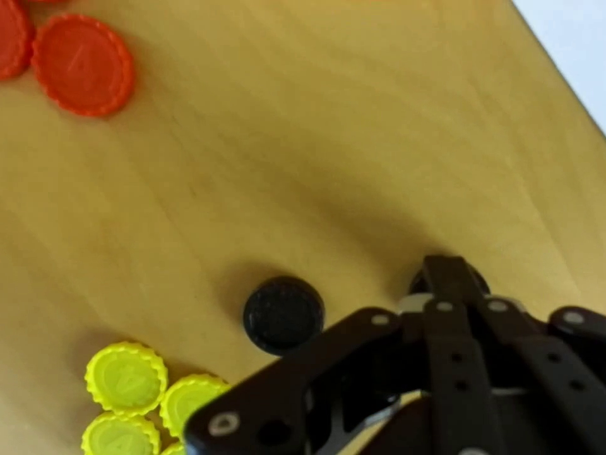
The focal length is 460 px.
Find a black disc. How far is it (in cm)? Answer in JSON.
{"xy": [283, 310], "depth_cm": 17.7}
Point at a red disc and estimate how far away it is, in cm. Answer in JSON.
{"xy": [81, 55], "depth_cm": 15.2}
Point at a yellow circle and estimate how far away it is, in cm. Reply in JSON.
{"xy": [118, 435], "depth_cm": 19.2}
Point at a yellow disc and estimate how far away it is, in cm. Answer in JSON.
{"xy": [126, 371], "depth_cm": 18.5}
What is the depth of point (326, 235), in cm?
17.4
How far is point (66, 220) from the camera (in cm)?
17.4
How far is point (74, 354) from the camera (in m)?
0.190
